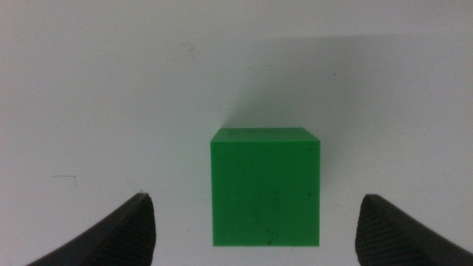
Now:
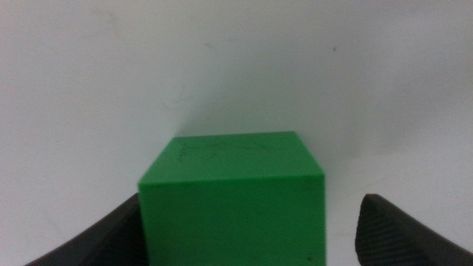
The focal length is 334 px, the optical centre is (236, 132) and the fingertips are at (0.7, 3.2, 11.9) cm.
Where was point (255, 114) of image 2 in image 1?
[278, 115]
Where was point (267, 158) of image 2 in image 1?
[286, 138]
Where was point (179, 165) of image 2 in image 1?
[231, 136]
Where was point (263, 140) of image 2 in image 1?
[282, 131]
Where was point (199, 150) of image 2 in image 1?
[241, 132]
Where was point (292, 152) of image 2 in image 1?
[301, 133]
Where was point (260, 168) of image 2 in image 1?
[283, 140]
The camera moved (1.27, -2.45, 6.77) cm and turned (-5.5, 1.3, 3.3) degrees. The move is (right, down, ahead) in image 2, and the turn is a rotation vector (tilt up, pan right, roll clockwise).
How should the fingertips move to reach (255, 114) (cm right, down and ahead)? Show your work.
Match in image 1: (278, 115)
Lens distortion: small
Corrected for the turn = (278, 115) rotated by (5.5, -1.3, -3.3) degrees = (269, 80)
Disparity in y = 80 - 114 = -34 px
Pixels from centre = 80 - 132 = -52 px
Depth = (focal length * move down - pixels from centre * move ahead) / disparity = (334 * (-2.45) - (-52) * 6.77) / (-34) = (-818.3 - (-352.04)) / (-34) = -466.26 / (-34) = 13.7 cm
Right of the camera = (x - centre x) * depth / focal length = (255 - 236) * 13.7 / 334 = 0.8 cm
Down from the camera = (y - centre y) * depth / focal length = (114 - 132) * 13.7 / 334 = -0.7 cm
From the fingertips = (right, down, depth) - fingertips = (0.8, -0.7, 13.7) - (0.7, 3.2, 11.9) = (0.1, -3.9, 1.8) cm
Between the fingers? no
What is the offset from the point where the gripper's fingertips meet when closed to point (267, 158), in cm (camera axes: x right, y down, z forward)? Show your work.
Match in image 1: (286, 138)
Lens distortion: small
Corrected for the turn = (286, 138) rotated by (5.5, -1.3, -3.3) degrees = (278, 103)
Disparity in y = 103 - 158 = -55 px
Pixels from centre = 103 - 132 = -29 px
Depth = (focal length * move down - pixels from centre * move ahead) / disparity = (334 * (-2.45) - (-29) * 6.77) / (-55) = (-818.3 - (-196.33)) / (-55) = -621.97 / (-55) = 11.3 cm
Right of the camera = (x - centre x) * depth / focal length = (267 - 236) * 11.3 / 334 = 1.0 cm
Down from the camera = (y - centre y) * depth / focal length = (158 - 132) * 11.3 / 334 = 0.9 cm
From the fingertips = (right, down, depth) - fingertips = (1.0, 0.9, 11.3) - (0.7, 3.2, 11.9) = (0.3, -2.3, -0.6) cm
Between the fingers? no
